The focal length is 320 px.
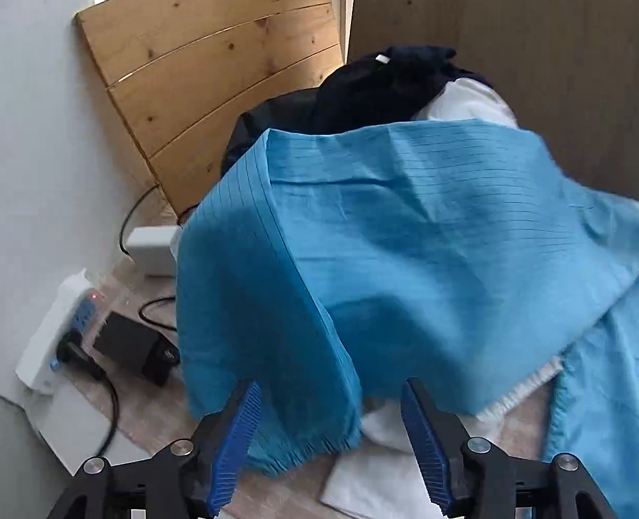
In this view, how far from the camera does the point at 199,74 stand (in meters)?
0.30

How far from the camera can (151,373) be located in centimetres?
20.0

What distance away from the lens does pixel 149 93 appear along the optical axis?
252 mm

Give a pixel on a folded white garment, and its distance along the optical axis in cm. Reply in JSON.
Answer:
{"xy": [386, 488], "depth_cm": 15.0}

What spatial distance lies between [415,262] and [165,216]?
0.930ft

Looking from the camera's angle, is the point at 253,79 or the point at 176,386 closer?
the point at 176,386

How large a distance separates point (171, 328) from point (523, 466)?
25.1 cm

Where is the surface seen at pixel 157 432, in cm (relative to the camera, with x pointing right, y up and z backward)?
(-12.2, -12.3, -18.6)

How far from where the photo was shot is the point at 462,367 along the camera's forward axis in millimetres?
129

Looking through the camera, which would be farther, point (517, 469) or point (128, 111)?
point (128, 111)

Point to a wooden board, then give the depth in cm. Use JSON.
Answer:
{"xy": [212, 69], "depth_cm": 31.2}

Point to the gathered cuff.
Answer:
(304, 445)

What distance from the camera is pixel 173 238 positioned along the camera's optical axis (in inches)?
9.69

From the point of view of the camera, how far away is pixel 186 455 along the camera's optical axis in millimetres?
63

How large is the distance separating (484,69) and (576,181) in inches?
8.48

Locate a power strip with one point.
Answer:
(57,337)

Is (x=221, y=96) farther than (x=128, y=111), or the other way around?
(x=221, y=96)

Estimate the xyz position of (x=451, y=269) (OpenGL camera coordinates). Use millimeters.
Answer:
(62, -4, -140)

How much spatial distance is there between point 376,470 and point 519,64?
50.1 centimetres

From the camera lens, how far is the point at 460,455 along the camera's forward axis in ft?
0.20

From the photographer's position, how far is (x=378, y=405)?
0.16m
